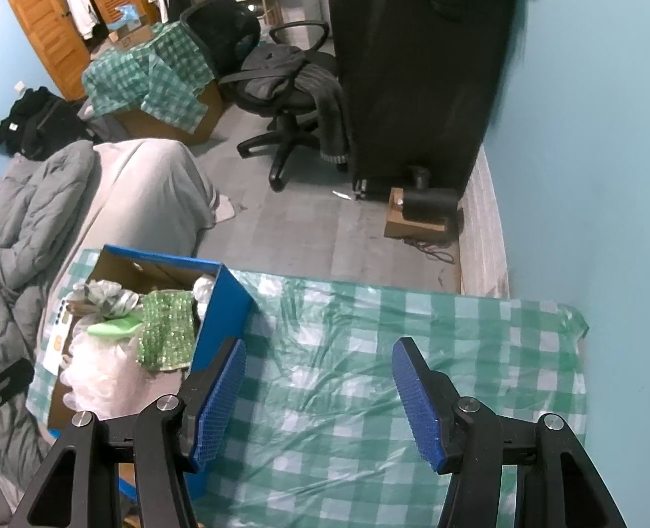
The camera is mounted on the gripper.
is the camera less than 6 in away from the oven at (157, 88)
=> I can't see the oven here.
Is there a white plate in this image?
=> no
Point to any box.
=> (228, 314)
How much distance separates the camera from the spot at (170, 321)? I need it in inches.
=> About 13.3 in.
